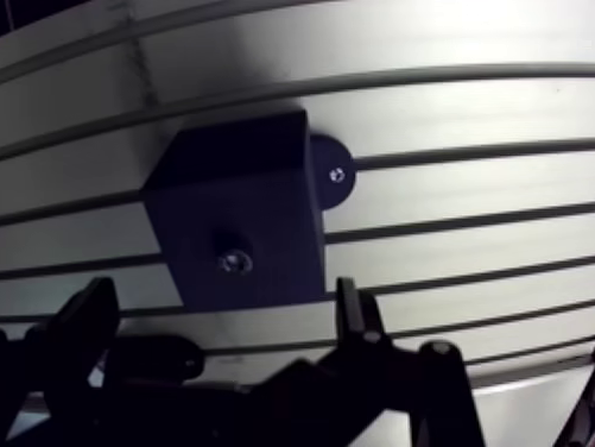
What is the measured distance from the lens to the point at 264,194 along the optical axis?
0.193 meters

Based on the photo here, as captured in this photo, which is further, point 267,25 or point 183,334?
point 183,334

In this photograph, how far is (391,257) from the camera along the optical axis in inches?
11.81

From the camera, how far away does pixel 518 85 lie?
22.8 centimetres

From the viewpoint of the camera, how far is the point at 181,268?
0.215 m

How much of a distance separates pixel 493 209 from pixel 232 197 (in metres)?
0.175

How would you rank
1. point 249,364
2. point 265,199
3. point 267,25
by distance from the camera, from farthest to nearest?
1. point 249,364
2. point 267,25
3. point 265,199

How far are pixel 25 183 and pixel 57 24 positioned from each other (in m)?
0.114

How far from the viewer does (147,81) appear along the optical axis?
234 mm

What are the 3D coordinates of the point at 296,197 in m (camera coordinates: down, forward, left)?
(-0.011, 0.194, 0.000)

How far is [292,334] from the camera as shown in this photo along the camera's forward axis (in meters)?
0.341

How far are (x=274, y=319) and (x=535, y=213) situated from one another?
0.664ft

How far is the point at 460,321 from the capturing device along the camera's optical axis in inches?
13.10

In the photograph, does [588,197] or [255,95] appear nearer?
[255,95]

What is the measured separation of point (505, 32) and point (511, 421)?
0.383m

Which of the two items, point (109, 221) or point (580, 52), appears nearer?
point (580, 52)

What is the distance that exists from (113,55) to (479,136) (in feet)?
0.698

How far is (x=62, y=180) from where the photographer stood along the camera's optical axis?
0.882 ft

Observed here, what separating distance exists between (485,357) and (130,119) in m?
0.333

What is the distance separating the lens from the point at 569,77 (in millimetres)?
223

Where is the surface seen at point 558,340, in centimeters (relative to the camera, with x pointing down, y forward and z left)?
(10.4, 35.0, -23.4)

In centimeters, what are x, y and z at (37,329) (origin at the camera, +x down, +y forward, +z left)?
(3.3, 12.3, 8.2)

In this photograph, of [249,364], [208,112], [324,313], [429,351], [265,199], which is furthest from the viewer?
[249,364]
